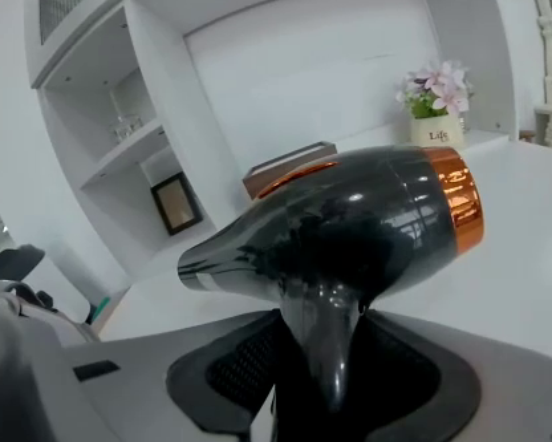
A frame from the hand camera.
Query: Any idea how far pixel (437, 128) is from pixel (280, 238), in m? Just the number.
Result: 0.451
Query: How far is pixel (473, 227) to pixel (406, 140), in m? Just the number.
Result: 0.552
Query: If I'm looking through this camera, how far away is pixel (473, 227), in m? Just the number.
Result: 0.068
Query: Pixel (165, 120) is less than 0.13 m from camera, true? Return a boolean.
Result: false
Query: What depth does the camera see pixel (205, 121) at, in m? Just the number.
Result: 0.436
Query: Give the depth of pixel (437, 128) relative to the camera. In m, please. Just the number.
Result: 0.316
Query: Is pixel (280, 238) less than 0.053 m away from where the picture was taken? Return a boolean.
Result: false
